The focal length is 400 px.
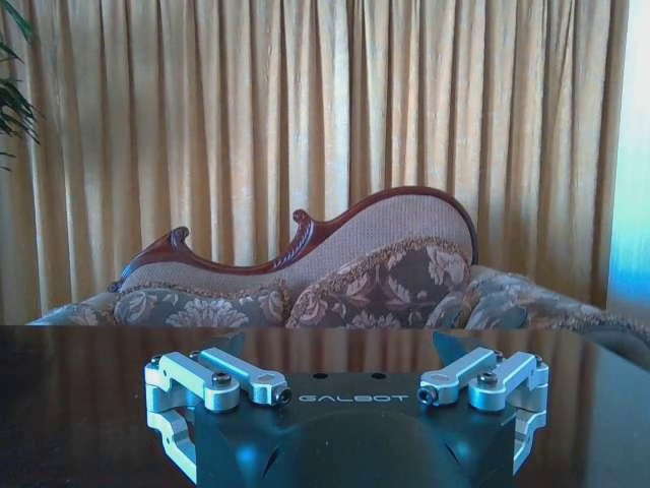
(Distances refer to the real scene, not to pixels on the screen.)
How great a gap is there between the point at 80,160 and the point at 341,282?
180.5 cm

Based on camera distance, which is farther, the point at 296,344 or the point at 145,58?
the point at 145,58

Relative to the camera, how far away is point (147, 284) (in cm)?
164.9

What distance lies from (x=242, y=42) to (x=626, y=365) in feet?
7.664

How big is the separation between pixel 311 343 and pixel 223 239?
190.7cm

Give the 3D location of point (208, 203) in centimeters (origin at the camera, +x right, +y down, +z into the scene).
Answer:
(-67.2, -25.3, 237.9)

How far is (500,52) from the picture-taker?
7.458 ft

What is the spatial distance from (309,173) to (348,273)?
36.07 inches

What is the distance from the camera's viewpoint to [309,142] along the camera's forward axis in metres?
2.297

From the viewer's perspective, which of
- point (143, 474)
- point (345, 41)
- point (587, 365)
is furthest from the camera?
point (345, 41)

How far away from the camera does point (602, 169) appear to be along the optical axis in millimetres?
2282

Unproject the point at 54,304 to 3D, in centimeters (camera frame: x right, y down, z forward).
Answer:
(-161.8, 35.5, 238.7)

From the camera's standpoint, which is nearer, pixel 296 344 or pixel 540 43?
pixel 296 344

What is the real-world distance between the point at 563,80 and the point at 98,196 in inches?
111.39

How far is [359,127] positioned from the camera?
230.8 centimetres

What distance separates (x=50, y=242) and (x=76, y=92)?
35.54 inches

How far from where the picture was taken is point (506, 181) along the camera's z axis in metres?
2.346

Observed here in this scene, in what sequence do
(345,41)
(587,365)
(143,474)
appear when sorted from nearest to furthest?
1. (143,474)
2. (587,365)
3. (345,41)

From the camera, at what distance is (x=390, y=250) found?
1579mm

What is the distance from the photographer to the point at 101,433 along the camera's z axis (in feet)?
1.201

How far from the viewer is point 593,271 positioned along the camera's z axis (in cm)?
234.3

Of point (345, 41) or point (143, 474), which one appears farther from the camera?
point (345, 41)

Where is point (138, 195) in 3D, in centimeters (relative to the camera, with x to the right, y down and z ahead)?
(-109.3, -30.2, 237.1)
